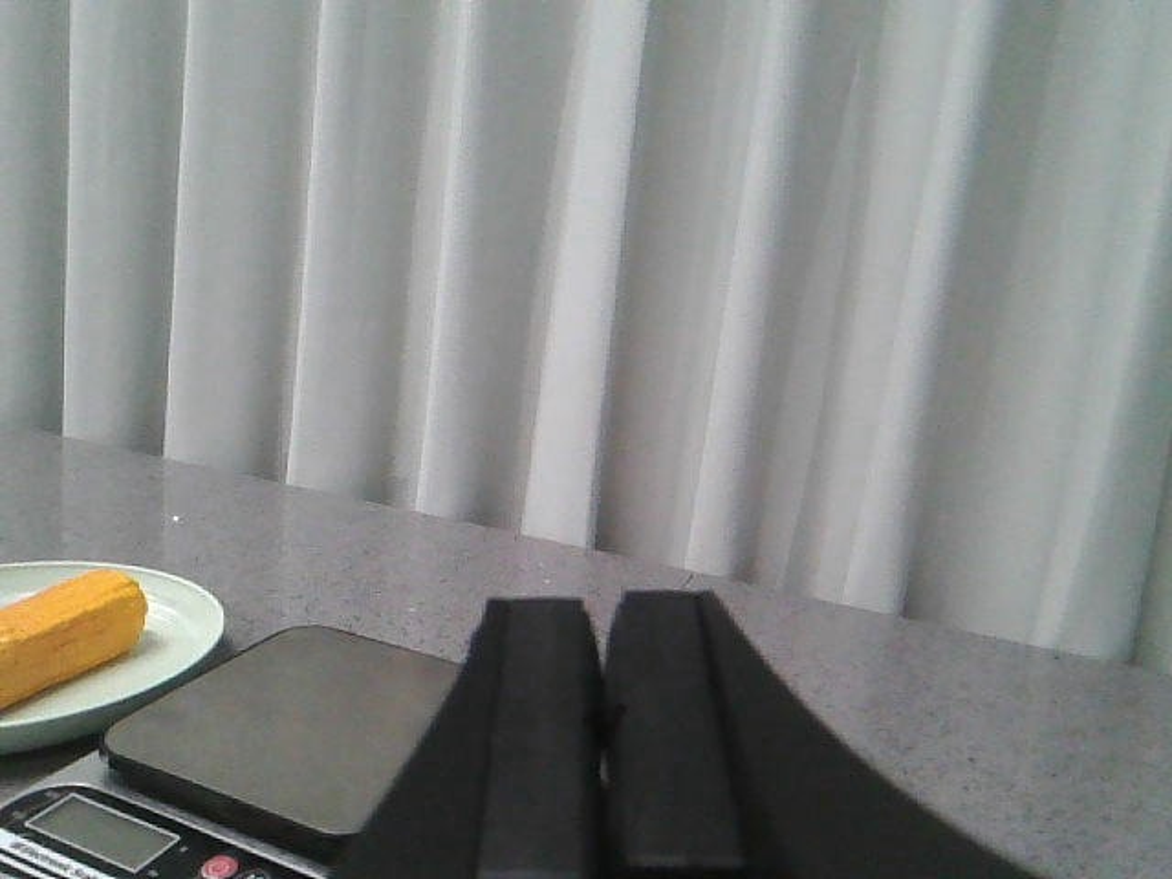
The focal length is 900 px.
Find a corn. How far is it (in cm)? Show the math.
Pixel: (83, 621)
Endpoints: (45, 590), (81, 672)
Apparent size = √((81 − 45)² + (672 − 590)²) = 90 px
True size ≈ 4.6 cm
Distance from the camera = focal length × true size / apparent size = 900 × 4.6 / 90 = 46.0 cm
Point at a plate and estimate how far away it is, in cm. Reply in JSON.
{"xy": [185, 618], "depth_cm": 52.2}
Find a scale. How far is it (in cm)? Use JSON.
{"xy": [246, 773], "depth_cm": 35.7}
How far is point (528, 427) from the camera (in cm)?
82.3
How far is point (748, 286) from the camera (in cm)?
70.9
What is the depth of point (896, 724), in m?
0.533
